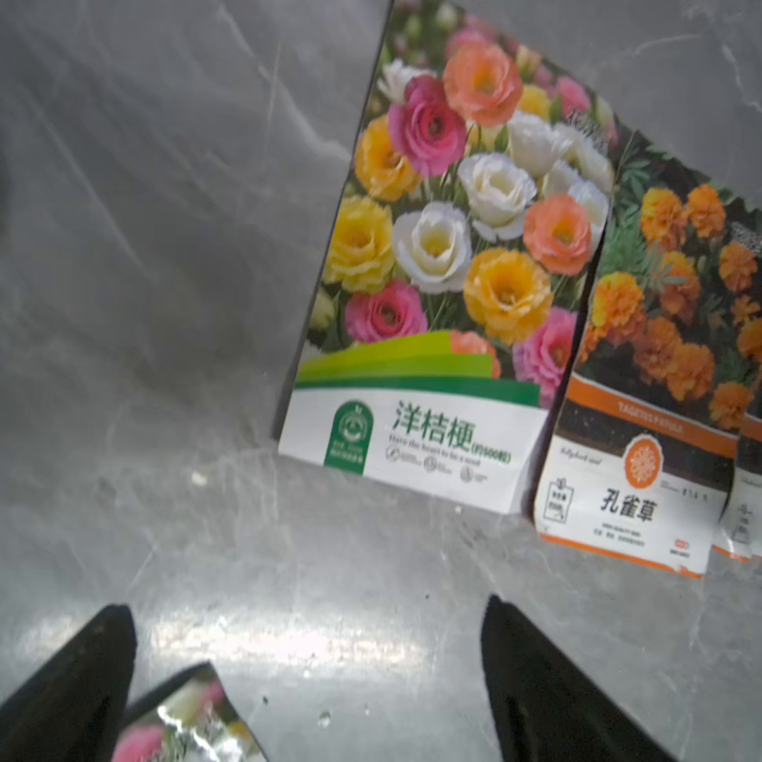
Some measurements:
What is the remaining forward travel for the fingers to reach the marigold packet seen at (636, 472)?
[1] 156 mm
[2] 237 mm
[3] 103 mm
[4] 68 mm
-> 3
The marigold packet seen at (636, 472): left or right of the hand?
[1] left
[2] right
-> 2
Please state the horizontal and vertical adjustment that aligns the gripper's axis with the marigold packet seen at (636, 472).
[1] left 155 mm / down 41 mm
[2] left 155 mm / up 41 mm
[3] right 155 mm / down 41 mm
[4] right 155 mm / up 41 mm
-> 3
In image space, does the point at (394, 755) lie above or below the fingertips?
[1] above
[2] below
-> 2
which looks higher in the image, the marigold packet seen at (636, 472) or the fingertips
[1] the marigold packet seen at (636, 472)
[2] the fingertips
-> 1
